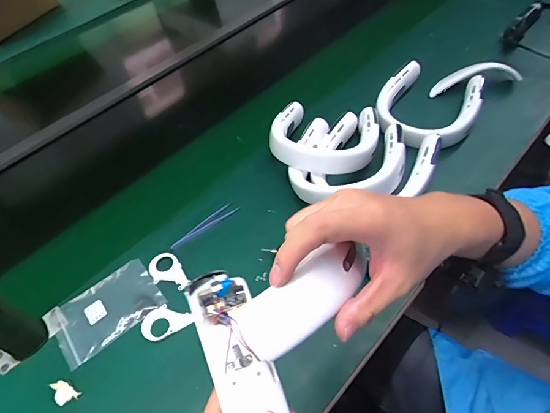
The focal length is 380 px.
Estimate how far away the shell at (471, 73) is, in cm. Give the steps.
Opposite edges: (428, 94), (522, 76)
Actual size ≈ 19.9 cm
Apparent size = sqrt((522 - 428)^2 + (94 - 76)^2) = 96 px
Distance from the camera = focal length * actual size / apparent size = 380 * 19.9 / 96 = 78.8 cm
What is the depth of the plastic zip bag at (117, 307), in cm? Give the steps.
Opposite edges: (58, 344), (152, 278)
Actual size ≈ 16.9 cm
Apparent size = sqrt((152 - 58)^2 + (344 - 278)^2) = 115 px
Distance from the camera = focal length * actual size / apparent size = 380 * 16.9 / 115 = 55.8 cm
